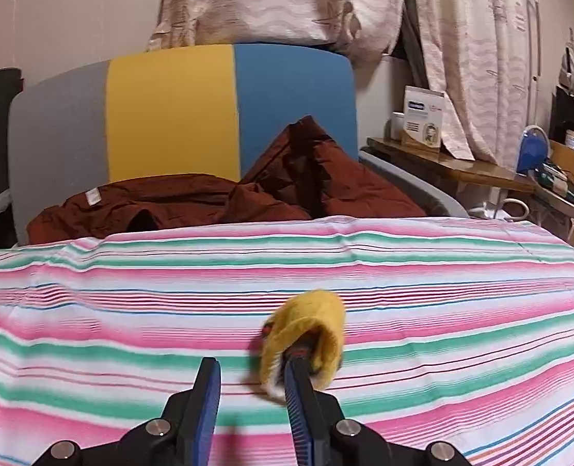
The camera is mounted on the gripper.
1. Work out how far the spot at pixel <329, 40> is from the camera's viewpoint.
About 92 centimetres.
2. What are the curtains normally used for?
They are used to block light and give privacy at a window.
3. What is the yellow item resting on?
A striped cloth.
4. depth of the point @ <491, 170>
About 98 centimetres.
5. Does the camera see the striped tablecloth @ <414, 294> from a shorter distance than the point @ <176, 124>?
Yes.
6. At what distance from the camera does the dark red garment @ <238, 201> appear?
About 56 centimetres.
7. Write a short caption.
A robot gripper faces a yellow item on a colourful striped cloth, with dark red fabric behind it.
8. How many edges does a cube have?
A cube has twelve edges.
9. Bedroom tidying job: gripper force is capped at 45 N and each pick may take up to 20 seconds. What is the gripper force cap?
The gripper force is capped at 45 N.
